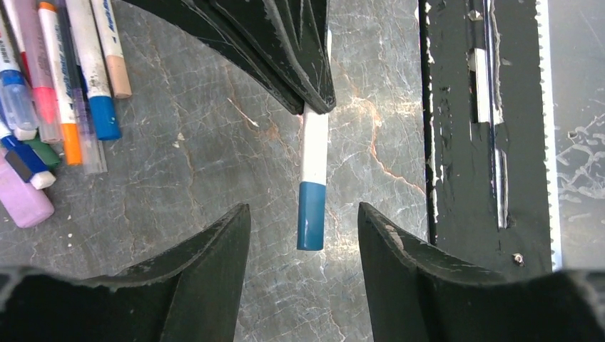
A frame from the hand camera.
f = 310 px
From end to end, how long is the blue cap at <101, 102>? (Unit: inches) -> about 1.3 in
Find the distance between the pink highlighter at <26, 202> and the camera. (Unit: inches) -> about 8.4 in
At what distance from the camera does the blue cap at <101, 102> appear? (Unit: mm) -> about 224 mm
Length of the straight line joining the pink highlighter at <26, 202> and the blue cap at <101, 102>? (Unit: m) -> about 0.086 m
